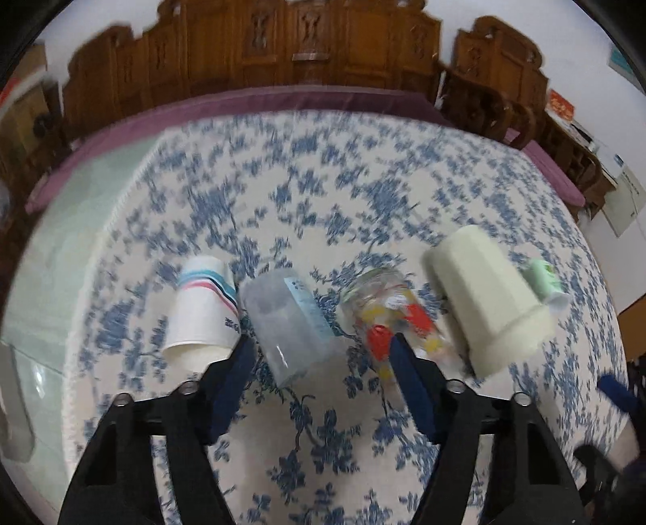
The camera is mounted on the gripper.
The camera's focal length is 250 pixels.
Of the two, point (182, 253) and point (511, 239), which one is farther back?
point (511, 239)
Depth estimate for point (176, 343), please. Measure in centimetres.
approximately 14.4 cm
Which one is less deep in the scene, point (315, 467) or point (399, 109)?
point (315, 467)
